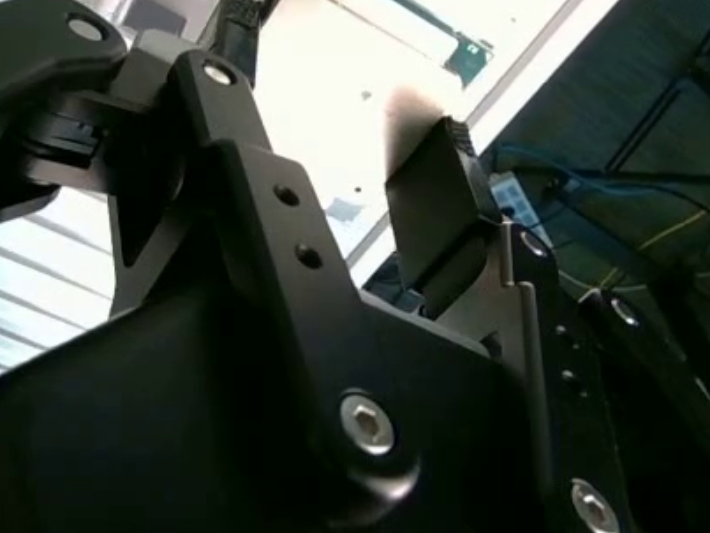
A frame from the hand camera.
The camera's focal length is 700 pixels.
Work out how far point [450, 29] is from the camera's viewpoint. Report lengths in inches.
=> 5.6 inches
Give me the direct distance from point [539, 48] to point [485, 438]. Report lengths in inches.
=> 12.6 inches
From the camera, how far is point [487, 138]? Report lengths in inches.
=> 15.9 inches
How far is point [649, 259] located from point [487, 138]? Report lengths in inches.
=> 49.7 inches
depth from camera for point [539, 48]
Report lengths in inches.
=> 14.5 inches
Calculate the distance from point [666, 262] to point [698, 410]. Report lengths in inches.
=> 61.6 inches
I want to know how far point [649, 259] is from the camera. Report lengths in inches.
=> 60.6 inches
